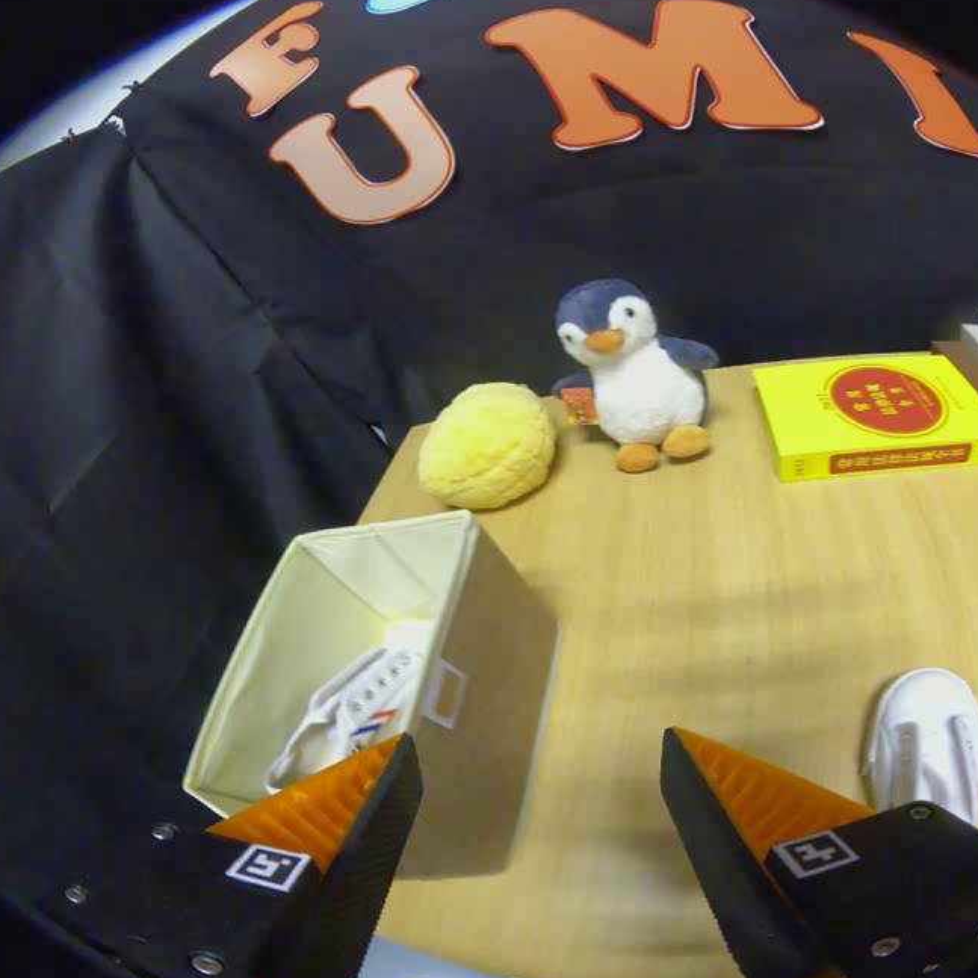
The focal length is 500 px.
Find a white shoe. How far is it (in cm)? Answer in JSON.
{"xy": [927, 738], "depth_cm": 19.9}
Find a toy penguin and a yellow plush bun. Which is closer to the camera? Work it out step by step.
Toy penguin: pixel (644, 368), depth ~ 45.6 cm
Yellow plush bun: pixel (490, 436), depth ~ 50.3 cm
Depths: 45.6 < 50.3
Closer to the camera: toy penguin
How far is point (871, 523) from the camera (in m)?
0.365
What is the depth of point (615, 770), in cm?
32.6
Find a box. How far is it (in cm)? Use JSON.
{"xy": [396, 579], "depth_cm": 40.3}
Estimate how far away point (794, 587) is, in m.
0.365
